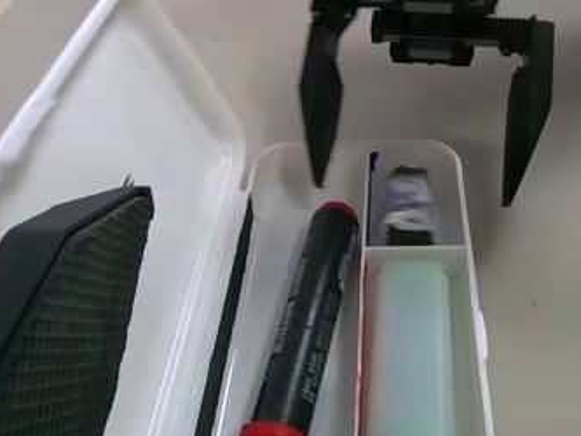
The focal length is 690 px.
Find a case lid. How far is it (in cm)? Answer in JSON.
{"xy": [128, 107], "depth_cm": 22.6}
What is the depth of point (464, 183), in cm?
30.2
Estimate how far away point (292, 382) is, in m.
0.22
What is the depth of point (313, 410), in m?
0.23
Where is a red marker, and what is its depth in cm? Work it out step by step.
Pixel: (276, 433)
Edge pixels: (265, 372), (318, 386)
Size in pixels = √((318 − 265)² + (386 − 372)²) = 55 px
Actual size ≈ 1.8 cm
Distance = focal length × actual size / size in pixels = 690 × 1.8 / 55 = 22.6 cm
